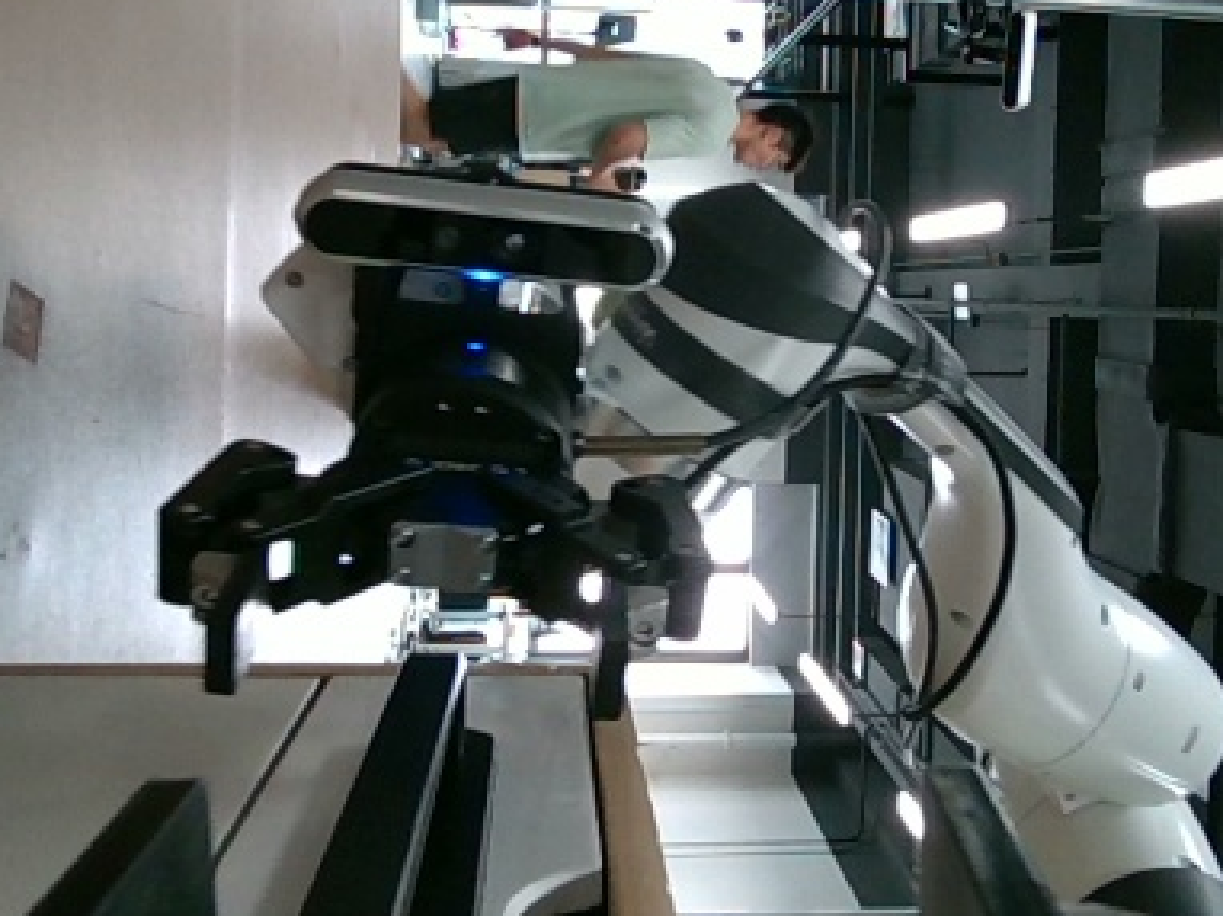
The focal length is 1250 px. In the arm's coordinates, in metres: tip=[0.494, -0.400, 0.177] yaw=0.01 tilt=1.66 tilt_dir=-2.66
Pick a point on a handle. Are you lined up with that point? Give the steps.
Handle: at (382, 898)
Where the gripper would land if lowered vertically: left of the picture
Gap right in the picture: about -0.022 m (measured in the arm's xy plane; from this camera angle, the point appears right of the landing spot)
Gap up in the picture: about 0.013 m
Picture right, in the arm's axes = (cos(yaw), sin(yaw)) = (cos(0.01), sin(0.01)) = (1.000, 0.010)
Picture up, in the arm's axes = (-sin(yaw), cos(yaw)) = (-0.010, 1.000)
Move = gap right * picture right + gap up * picture up = -0.022 * (1.000, 0.010) + 0.013 * (-0.010, 1.000) = (-0.022, 0.013) m
Target = tip + move = (0.494, -0.400) + (-0.022, 0.013) = (0.472, -0.387) m
Length of the move = sqrt((-0.022)^2 + 0.013^2) = 0.026 m
Lined up (within 0.02 m)? 0.026 >= 0.02, so no
